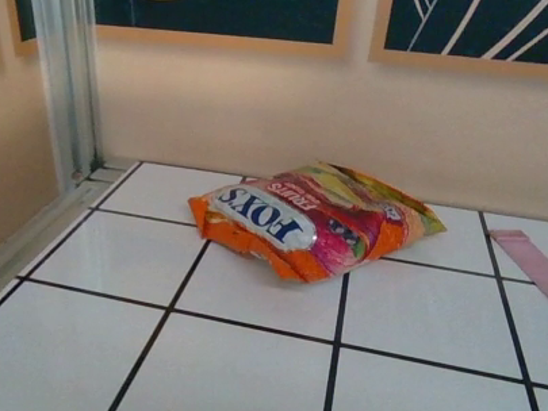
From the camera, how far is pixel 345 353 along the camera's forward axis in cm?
29.4

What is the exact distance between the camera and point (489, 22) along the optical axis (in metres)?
0.44

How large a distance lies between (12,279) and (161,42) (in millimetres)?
261

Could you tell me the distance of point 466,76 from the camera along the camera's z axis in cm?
45.5

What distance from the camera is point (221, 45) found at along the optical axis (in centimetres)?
48.0

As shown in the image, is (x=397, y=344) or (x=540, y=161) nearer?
(x=397, y=344)

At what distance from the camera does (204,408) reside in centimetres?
24.8

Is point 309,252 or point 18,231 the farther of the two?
point 18,231

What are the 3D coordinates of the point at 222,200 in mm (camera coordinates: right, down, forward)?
(-37, -3, 385)

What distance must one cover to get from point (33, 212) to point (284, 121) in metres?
0.24

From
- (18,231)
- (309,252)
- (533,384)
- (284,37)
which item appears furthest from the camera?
(284,37)

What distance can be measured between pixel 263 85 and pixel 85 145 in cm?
18.6

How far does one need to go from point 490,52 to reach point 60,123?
0.37 metres

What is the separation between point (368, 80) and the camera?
1.540ft

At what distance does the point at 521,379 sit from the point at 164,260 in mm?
223

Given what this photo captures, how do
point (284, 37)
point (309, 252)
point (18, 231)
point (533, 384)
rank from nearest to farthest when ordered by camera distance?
point (533, 384)
point (309, 252)
point (18, 231)
point (284, 37)

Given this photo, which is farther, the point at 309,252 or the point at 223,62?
the point at 223,62

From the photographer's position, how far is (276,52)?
0.47m

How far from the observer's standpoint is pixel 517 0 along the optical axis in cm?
43.0

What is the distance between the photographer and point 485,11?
43.7 cm

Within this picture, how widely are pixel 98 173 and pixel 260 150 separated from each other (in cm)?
15.7

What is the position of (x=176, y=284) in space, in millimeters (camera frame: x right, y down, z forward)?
(-62, 51, 336)

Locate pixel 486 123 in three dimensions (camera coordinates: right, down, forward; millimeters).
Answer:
(172, -66, 465)
